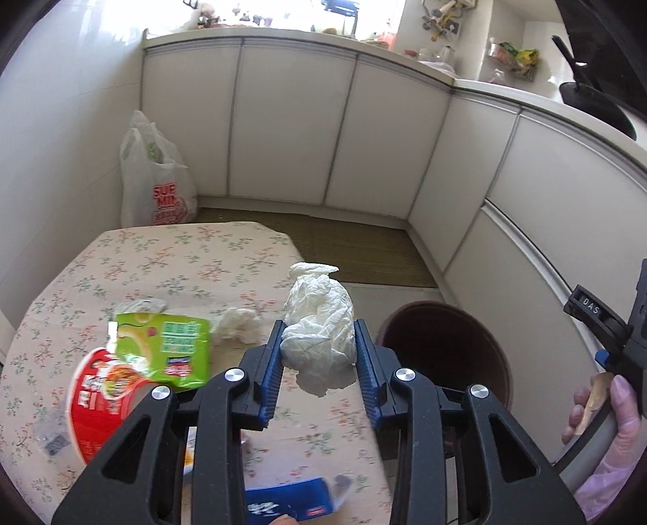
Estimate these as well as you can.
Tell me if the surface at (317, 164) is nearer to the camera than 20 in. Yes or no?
No.
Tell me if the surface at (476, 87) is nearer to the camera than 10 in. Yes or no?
No.
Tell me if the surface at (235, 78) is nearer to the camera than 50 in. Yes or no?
Yes.
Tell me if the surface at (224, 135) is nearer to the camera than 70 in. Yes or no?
Yes.
